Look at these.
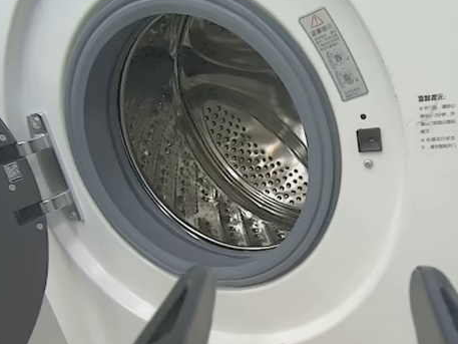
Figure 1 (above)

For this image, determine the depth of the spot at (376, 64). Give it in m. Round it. 0.38 metres
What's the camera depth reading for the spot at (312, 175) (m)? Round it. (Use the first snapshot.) 0.44 metres
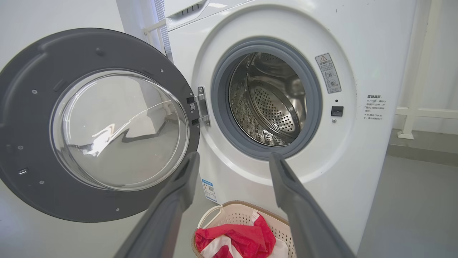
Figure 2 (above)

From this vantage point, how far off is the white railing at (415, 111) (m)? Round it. 0.77 metres
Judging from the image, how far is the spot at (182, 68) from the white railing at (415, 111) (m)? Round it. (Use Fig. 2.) 1.03 metres
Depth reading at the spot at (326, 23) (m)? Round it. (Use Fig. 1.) 0.39 metres
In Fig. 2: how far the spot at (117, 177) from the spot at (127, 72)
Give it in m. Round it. 0.25 metres
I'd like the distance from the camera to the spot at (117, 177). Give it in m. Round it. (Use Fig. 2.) 0.42 metres
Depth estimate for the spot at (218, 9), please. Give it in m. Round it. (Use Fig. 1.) 0.43 metres
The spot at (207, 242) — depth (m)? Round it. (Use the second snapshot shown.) 0.45 metres
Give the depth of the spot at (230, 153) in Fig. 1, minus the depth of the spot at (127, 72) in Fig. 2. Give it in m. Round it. 0.47 metres
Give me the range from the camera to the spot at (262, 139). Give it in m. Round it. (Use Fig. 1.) 0.82 metres
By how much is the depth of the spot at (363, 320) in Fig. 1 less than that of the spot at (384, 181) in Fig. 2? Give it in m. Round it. 0.24 metres
